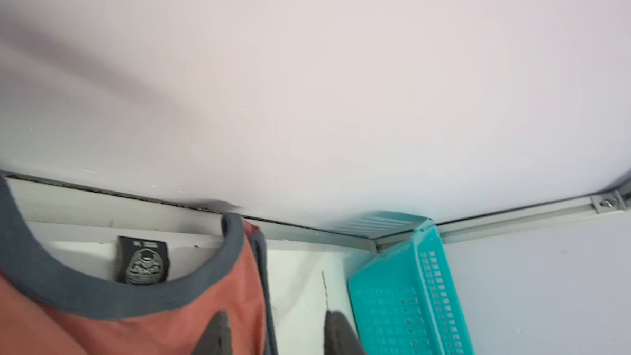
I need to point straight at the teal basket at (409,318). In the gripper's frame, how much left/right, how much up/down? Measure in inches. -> Right 5.5 inches; down 10.7 inches.
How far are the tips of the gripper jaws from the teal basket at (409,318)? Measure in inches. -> 14.5 inches.
